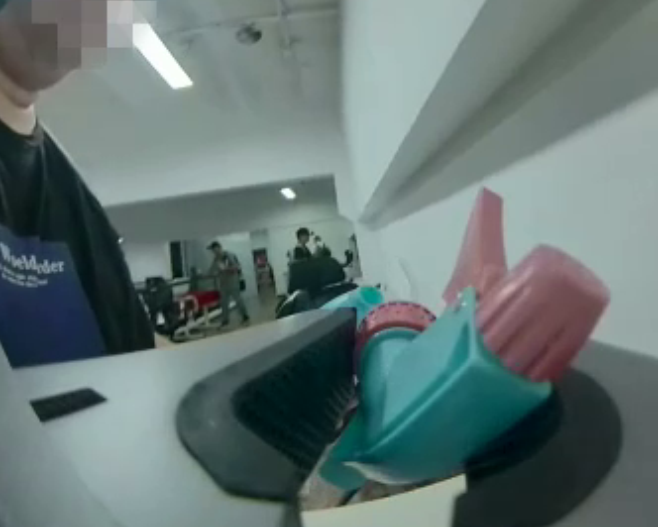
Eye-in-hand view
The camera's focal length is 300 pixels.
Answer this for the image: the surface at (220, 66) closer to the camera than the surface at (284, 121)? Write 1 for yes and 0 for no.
1
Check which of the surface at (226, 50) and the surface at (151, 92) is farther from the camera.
The surface at (151, 92)
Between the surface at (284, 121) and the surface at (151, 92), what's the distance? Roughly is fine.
1.7 metres
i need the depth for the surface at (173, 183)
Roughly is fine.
3.7 metres
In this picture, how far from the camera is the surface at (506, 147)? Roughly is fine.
0.5 metres
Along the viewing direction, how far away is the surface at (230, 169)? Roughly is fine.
3.6 metres
